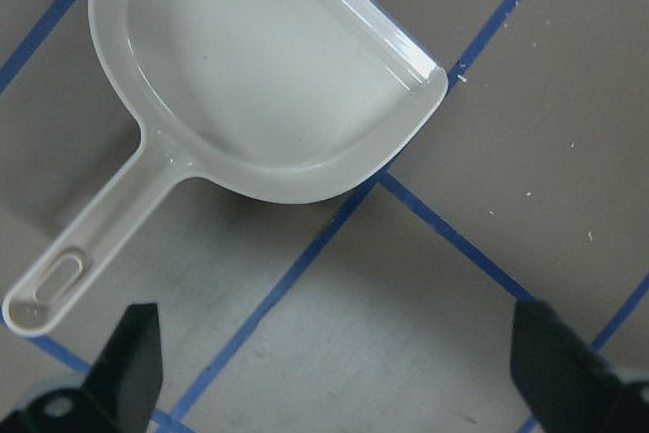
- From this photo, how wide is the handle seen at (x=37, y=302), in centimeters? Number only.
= 2.9
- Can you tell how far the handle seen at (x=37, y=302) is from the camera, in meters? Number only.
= 0.319
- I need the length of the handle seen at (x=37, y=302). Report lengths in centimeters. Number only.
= 13.4
